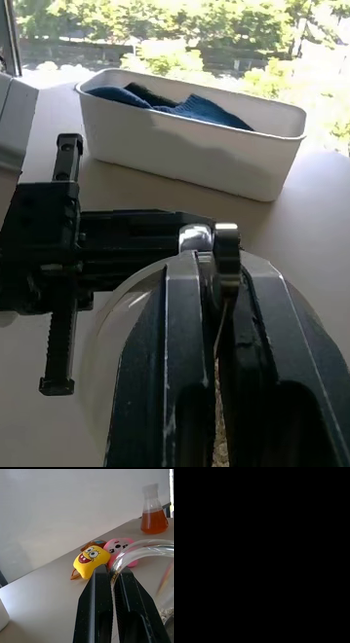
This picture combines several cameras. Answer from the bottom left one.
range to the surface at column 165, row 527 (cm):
47.3
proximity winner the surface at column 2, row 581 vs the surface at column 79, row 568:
surface at column 79, row 568
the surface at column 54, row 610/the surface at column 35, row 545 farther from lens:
surface at column 35, row 545
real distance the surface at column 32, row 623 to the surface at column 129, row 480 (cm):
83.7
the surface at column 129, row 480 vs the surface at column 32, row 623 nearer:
surface at column 32, row 623
